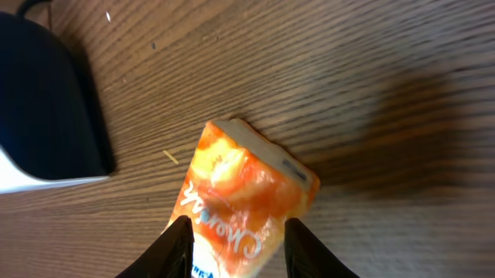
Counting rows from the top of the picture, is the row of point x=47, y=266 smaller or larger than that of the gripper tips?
Larger.
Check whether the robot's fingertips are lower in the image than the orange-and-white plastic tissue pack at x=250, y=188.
Yes.
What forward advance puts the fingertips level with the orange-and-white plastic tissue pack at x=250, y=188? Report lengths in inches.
~0.6 in.
